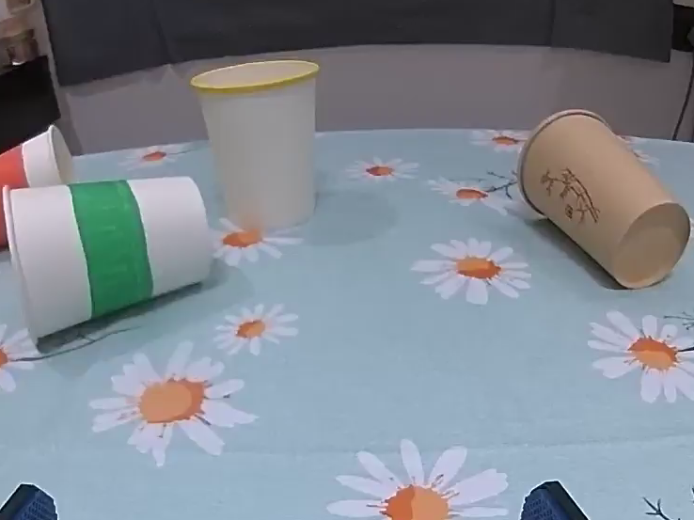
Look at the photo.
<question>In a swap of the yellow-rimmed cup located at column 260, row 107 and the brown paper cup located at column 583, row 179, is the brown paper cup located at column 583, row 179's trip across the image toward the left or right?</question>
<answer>Left</answer>
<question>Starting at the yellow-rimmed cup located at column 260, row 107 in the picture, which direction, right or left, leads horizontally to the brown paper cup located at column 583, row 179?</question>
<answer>Right</answer>
